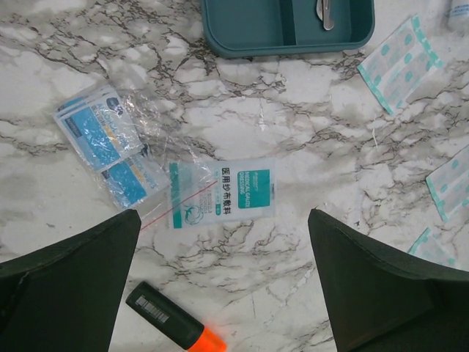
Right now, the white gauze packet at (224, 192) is 119 millimetres from the gripper tips.
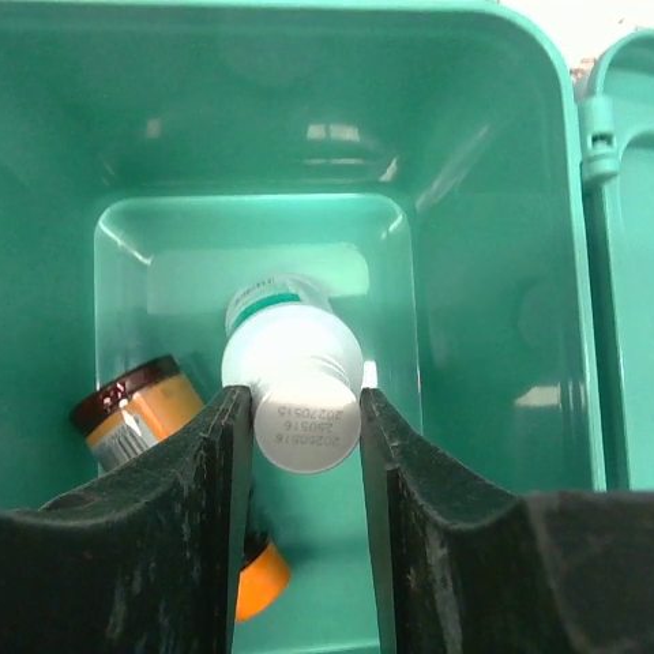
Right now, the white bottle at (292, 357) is 15 millimetres from the gripper tips.
